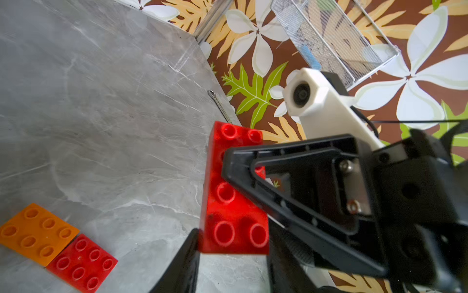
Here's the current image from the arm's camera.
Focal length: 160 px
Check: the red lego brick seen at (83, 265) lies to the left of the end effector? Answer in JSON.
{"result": true}
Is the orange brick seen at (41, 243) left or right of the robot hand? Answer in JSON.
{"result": "left"}
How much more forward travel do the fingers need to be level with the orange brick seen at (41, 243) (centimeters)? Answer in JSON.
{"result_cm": 3.3}
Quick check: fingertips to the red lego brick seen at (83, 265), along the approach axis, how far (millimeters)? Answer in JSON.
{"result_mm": 32}
